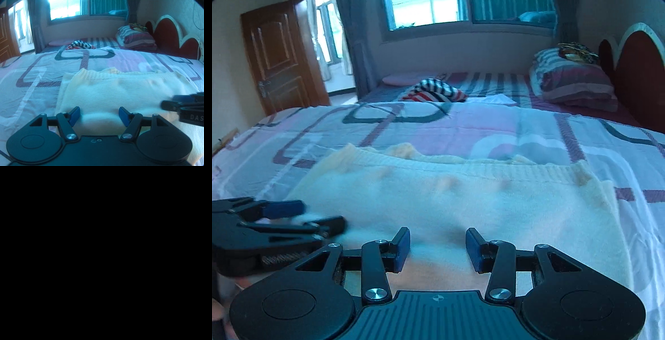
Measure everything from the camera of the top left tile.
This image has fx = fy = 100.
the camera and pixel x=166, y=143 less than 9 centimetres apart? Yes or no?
yes
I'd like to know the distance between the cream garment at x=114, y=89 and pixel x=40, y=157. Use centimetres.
18.3 centimetres
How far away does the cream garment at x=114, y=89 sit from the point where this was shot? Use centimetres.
20.2 centimetres
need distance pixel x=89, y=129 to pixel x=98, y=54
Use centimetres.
29.6 centimetres
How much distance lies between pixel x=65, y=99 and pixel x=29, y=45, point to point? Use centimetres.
398.3 centimetres
